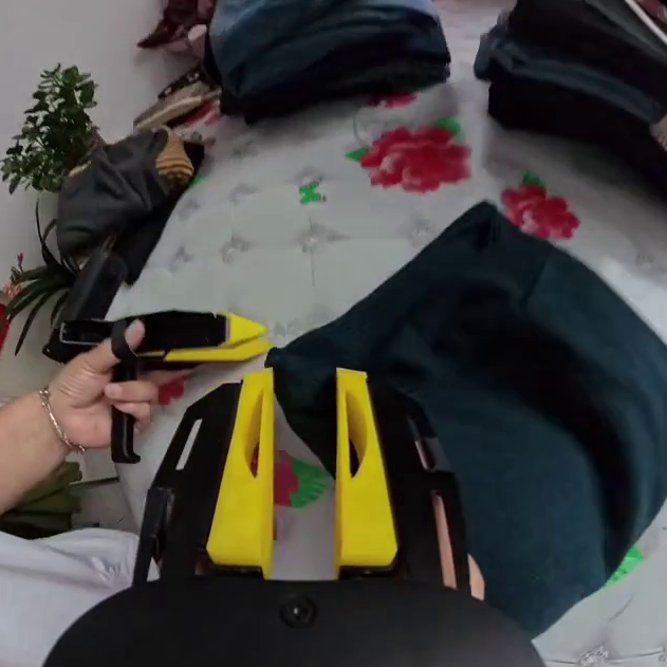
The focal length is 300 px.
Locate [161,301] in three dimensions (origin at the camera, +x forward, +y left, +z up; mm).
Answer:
(378, 242, 52)

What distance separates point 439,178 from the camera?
0.30m

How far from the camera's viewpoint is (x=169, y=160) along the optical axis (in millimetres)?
437

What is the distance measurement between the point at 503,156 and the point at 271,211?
0.29 meters

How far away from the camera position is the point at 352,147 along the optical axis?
37.7cm

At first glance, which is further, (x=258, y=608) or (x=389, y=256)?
(x=389, y=256)

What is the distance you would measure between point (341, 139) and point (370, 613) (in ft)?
1.60

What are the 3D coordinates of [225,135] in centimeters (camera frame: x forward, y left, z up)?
(54.3, 20.9, 43.3)

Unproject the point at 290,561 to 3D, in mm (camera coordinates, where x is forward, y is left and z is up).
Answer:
(180, 27, -171)

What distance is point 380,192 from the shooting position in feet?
1.06

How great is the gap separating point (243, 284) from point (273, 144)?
295mm

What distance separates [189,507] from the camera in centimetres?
5.8

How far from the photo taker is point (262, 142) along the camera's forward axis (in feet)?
1.53

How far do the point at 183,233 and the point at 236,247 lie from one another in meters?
0.14

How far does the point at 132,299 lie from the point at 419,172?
45.0 centimetres

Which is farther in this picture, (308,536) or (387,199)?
(387,199)

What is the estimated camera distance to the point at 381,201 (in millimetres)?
316

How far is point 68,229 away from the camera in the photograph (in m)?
0.41

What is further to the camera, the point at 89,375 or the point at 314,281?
the point at 314,281

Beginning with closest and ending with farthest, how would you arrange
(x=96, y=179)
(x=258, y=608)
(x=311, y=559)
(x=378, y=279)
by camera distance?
(x=258, y=608), (x=311, y=559), (x=378, y=279), (x=96, y=179)

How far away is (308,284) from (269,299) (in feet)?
0.15

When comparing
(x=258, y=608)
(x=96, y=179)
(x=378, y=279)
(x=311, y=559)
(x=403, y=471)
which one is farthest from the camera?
(x=96, y=179)

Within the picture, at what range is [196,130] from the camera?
644 mm
